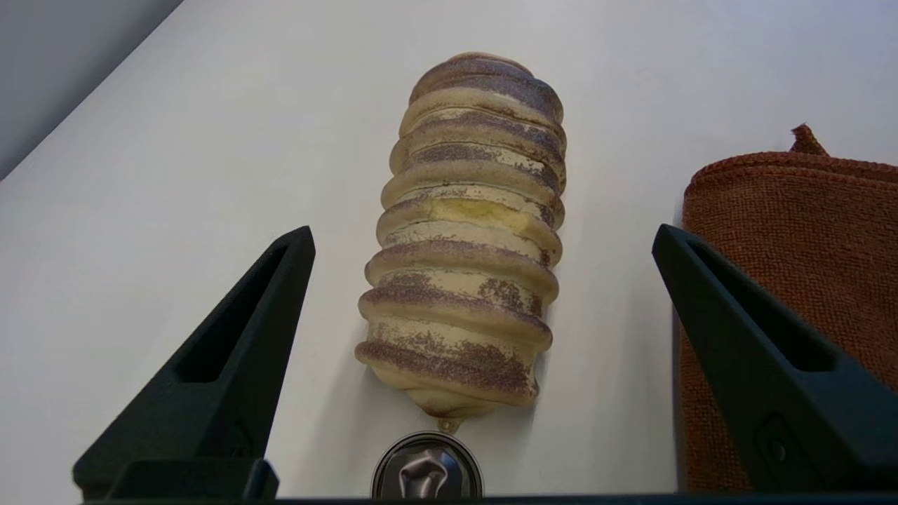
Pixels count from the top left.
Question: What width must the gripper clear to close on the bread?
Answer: Approx. 6.7 centimeters

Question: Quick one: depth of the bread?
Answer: Approx. 14.6 centimeters

